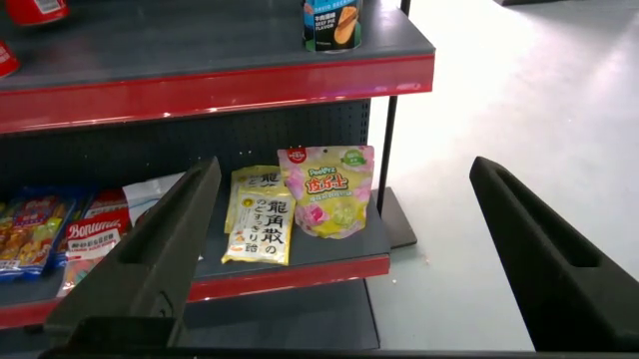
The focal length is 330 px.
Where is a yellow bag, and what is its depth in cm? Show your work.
Pixel: (265, 209)
Edges: (235, 222), (290, 229)
Size in the image = √((290 − 235)² + (229 − 222)²) = 55 px
Actual size ≈ 11.9 cm
Distance = focal length × actual size ÷ size in the image = 330 × 11.9 ÷ 55 = 71.4 cm
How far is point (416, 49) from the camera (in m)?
0.352
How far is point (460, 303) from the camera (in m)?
1.178
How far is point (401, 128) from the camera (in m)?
1.848
